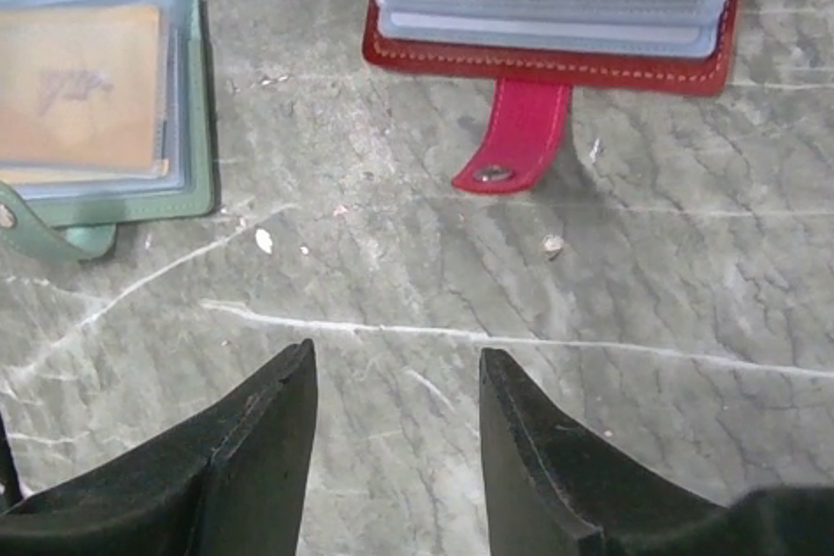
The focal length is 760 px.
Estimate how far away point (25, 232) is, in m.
0.25
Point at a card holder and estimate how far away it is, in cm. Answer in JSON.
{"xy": [85, 113], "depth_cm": 26.2}
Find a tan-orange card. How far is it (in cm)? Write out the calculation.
Pixel: (60, 65)
Endpoints: (62, 7), (62, 167)
Apparent size = 167 - 7 = 160 px
Actual size: about 5.5 cm
Distance from the camera = focal length * actual size / apparent size = 760 * 5.5 / 160 = 26.1 cm
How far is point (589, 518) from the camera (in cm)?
6.8
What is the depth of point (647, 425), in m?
0.21
